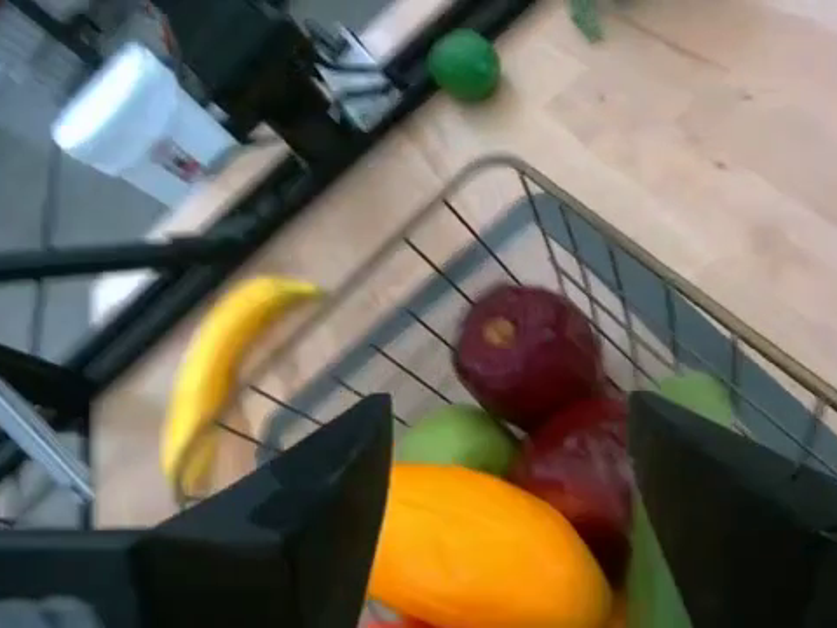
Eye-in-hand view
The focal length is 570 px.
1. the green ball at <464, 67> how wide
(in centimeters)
6.0 cm
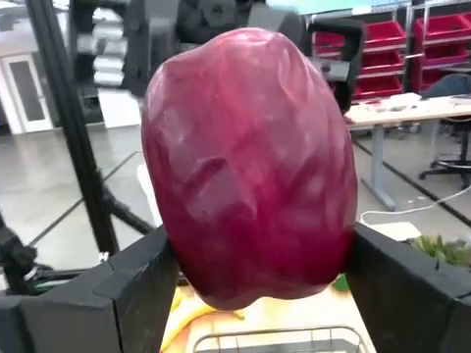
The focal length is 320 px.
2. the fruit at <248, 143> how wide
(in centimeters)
5.8 cm
